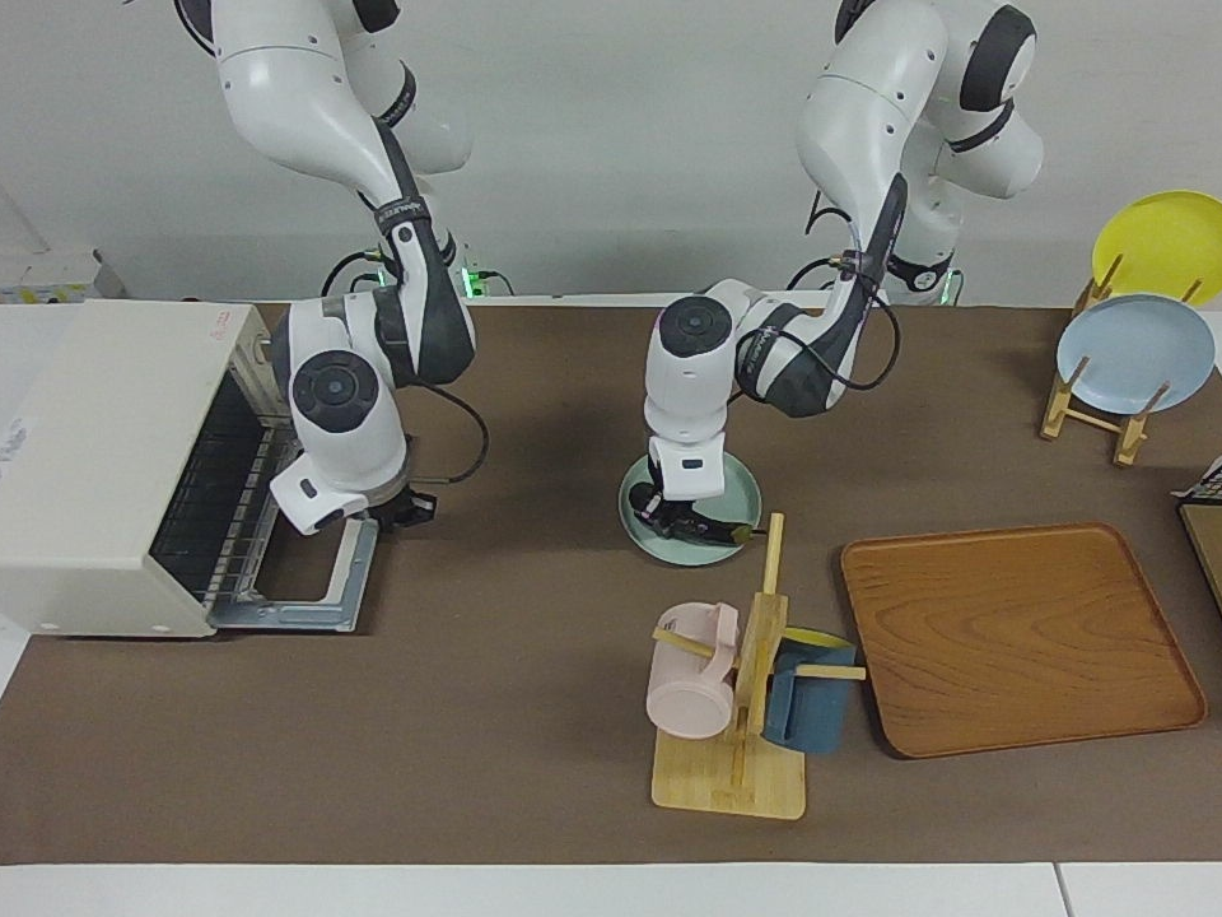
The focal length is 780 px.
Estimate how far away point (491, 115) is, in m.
1.627
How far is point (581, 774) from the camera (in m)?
0.835
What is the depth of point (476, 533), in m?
1.003
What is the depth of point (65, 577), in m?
0.753
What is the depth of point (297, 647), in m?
0.906
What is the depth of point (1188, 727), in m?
0.872
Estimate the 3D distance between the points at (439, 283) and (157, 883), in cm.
64.9
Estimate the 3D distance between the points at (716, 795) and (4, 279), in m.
2.060
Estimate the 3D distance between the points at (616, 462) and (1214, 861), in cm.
79.4
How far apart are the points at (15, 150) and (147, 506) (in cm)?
138.9
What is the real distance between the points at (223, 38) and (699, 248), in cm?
134.3
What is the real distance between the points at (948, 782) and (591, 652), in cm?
41.5
